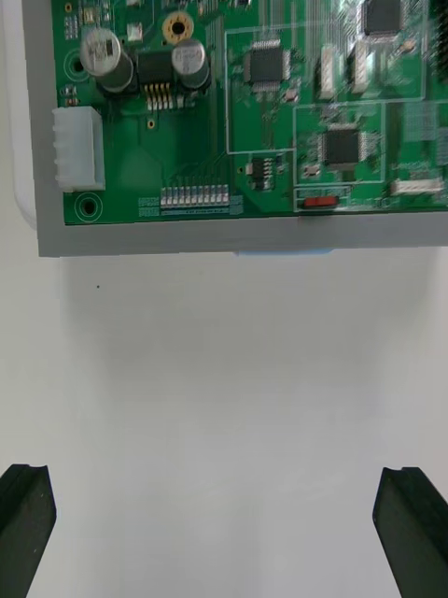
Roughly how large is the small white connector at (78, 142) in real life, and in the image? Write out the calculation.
True span ~ 2.4 cm
Edges: (76, 106), (81, 189)
Span in the image = sqrt((81 - 76)**2 + (189 - 106)**2) = 83 px
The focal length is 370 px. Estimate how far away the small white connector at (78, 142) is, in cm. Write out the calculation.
Depth = focal length * true span / span in the image = 370 * 2.4 / 83 = 10.7 cm
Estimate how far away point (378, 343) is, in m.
0.256
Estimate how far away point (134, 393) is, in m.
0.278
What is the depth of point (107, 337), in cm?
27.6
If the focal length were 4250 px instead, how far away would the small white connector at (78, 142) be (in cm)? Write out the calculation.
Depth = focal length * true span / span in the image = 4250 * 2.4 / 83 = 122.9 cm
